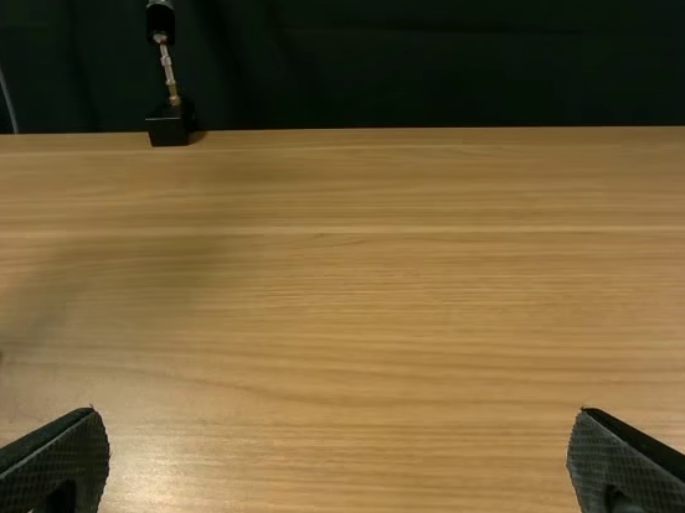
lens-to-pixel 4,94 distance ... 26.1in.
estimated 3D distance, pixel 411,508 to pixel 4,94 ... 29.7in.
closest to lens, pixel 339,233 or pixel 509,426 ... Pixel 509,426.
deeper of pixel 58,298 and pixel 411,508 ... Pixel 58,298.
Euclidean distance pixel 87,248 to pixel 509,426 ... 13.9in.
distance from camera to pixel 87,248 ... 15.9in.
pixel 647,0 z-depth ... 23.0in.
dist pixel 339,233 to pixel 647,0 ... 19.8in.
